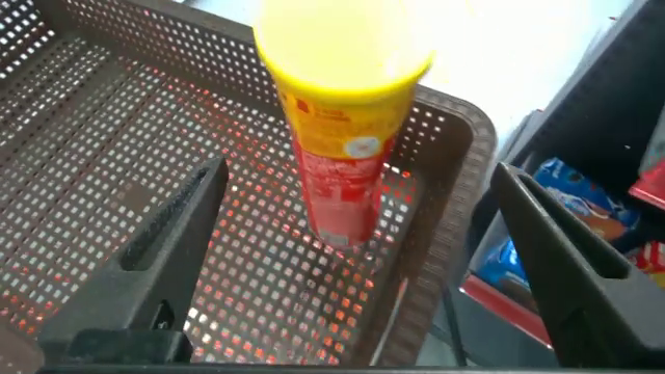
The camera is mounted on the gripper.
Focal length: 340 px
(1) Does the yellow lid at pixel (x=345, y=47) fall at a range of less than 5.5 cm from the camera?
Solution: Nope
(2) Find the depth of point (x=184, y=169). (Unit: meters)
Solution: 0.346 m
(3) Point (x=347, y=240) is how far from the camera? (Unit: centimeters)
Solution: 25.0 cm
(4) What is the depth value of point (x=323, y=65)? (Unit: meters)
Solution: 0.118 m
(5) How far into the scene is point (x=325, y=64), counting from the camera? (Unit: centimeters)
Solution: 11.8 cm
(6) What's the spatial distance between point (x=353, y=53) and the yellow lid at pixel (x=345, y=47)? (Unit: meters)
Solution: 0.004 m
